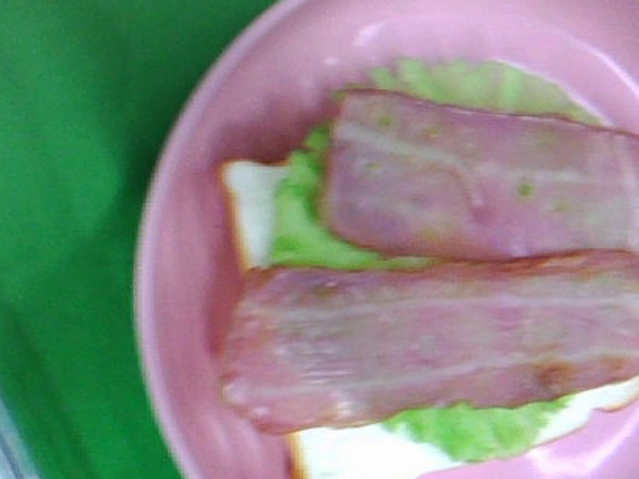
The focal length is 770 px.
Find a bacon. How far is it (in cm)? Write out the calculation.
Pixel: (429, 178)
Edges: (499, 259), (518, 115)
Span in the image = sqrt((518 - 499)**2 + (259 - 115)**2) = 145 px
Real span ~ 4.0 cm
Distance = focal length * real span / span in the image = 770 * 4.0 / 145 = 21.2 cm
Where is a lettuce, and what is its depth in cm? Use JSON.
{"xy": [473, 435], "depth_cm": 23.6}
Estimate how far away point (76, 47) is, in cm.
22.3
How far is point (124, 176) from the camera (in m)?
0.230
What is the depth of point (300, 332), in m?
0.219
